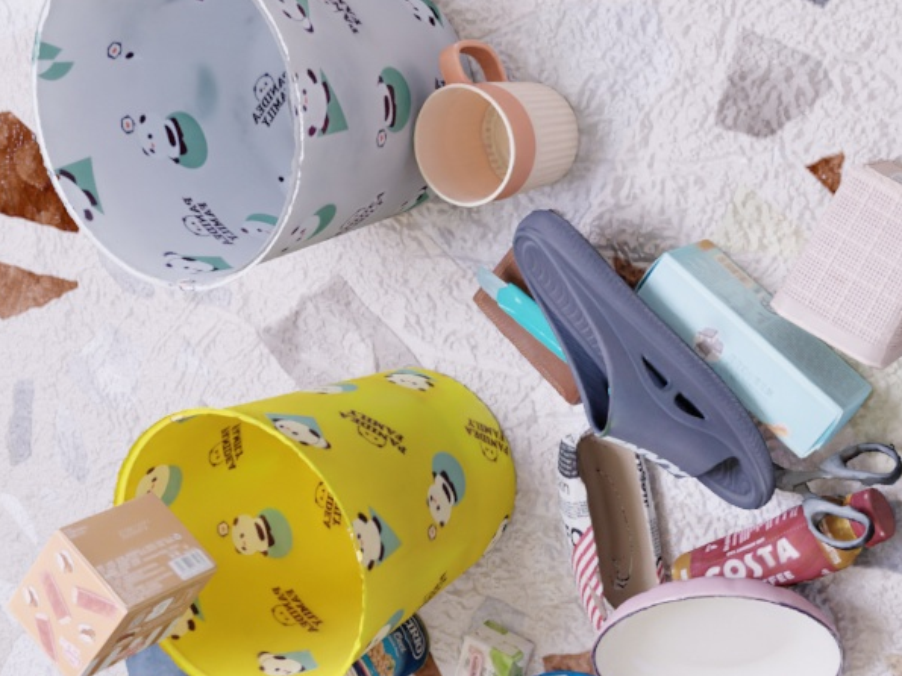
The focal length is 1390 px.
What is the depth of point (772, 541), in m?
1.02
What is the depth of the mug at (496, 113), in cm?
101.8
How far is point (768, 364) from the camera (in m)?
0.97
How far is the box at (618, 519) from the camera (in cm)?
111.6
